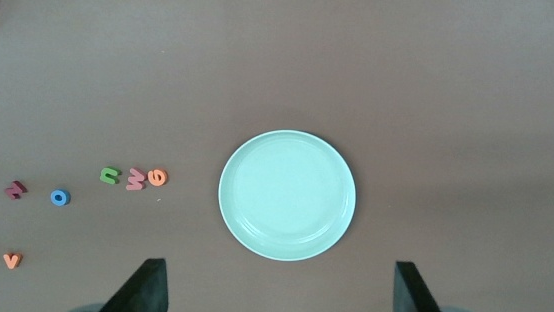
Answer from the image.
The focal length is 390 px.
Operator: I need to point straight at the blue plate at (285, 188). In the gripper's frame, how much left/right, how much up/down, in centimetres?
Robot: Move 2.1 centimetres to the left and 7.6 centimetres down.
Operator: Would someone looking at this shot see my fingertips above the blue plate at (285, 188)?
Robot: No.
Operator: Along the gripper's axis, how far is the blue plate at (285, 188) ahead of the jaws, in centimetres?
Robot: 40.9 centimetres from the fingertips.
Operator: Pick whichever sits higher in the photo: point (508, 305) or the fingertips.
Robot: The fingertips are higher in the photo.
